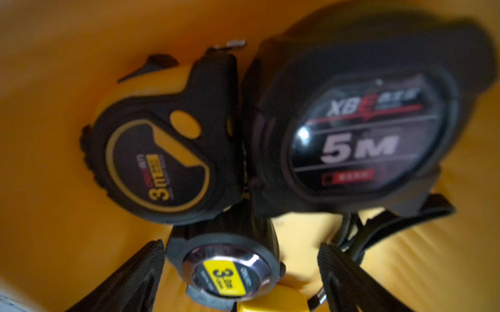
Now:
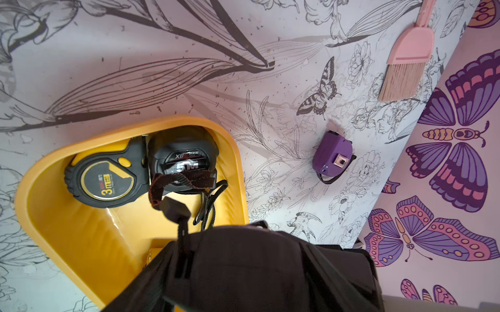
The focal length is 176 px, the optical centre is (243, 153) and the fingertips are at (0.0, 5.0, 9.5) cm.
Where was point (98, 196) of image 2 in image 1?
[145, 201]
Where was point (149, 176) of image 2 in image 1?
[244, 168]
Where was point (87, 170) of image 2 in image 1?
[114, 140]
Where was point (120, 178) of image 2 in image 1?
[181, 166]
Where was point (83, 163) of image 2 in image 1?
[104, 123]
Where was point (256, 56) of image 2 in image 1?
out of view
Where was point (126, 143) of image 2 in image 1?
[187, 72]
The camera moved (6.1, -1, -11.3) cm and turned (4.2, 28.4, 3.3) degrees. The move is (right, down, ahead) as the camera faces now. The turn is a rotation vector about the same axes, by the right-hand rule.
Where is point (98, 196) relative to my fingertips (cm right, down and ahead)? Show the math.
Match in image 1: (145, 201)
Lens distortion: small
With the camera's turn undone = (145, 201) rotated by (-4.2, -28.4, -3.3) degrees = (-35, 264)
Disparity in x = -35 - 98 = -133 px
Pixels from centre = -35 - 243 = -278 px
Depth = (focal length · move right - pixels from centre · move ahead) / disparity = (176 · 6.1 - (-278) · (-11.3)) / (-133) = (1073.6 - 3141.4) / (-133) = -2067.8 / (-133) = 15.5 cm
Right of the camera ≈ -12.8 cm
Down from the camera ≈ 3.6 cm
From the fingertips = (right, down, depth) - fingertips = (-12.8, 3.6, 15.5) - (0.0, 5.0, 9.5) = (-12.8, -1.4, 6.0) cm
Between the fingers? no
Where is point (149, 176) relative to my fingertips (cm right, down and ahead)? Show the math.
Match in image 1: (244, 168)
Lens distortion: small, but non-square pixels can throw off triangulation
Estimated depth ≈ 17.3 cm
Right of the camera = (x - centre x) · depth / focal length = (149 - 243) · 17.3 / 176 = -9.2 cm
Down from the camera = (y - centre y) · depth / focal length = (176 - 153) · 17.3 / 176 = 2.3 cm
From the fingertips = (right, down, depth) - fingertips = (-9.2, 2.3, 17.3) - (0.0, 5.0, 9.5) = (-9.2, -2.7, 7.8) cm
Between the fingers? no
